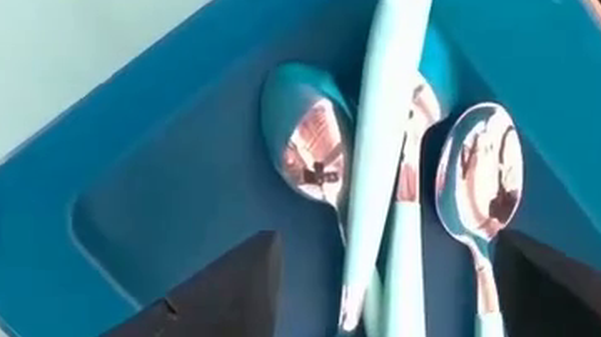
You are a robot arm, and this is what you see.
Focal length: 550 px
does the tool need to go right to center on the blue tray located at 578,120 -> Yes
How far does the blue tray located at 578,120 lie from the point of view of this shot? A rough figure will do. -> 0.21 m
